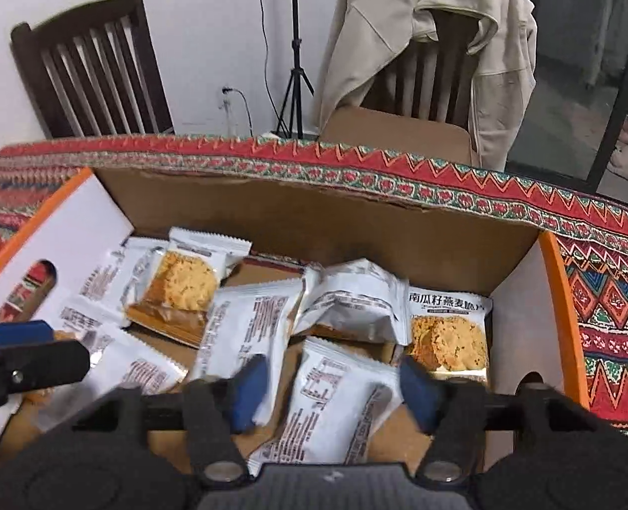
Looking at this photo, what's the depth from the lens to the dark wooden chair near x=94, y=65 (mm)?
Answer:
Roughly 680 mm.
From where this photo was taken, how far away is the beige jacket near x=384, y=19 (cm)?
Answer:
It's about 77.9 cm away.
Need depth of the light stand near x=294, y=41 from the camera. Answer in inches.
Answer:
53.5 in from the camera.
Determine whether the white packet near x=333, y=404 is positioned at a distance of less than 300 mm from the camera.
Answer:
Yep
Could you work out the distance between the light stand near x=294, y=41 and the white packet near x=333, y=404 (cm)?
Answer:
They're about 153.8 cm apart.
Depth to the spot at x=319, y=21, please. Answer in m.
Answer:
About 1.310 m from the camera.
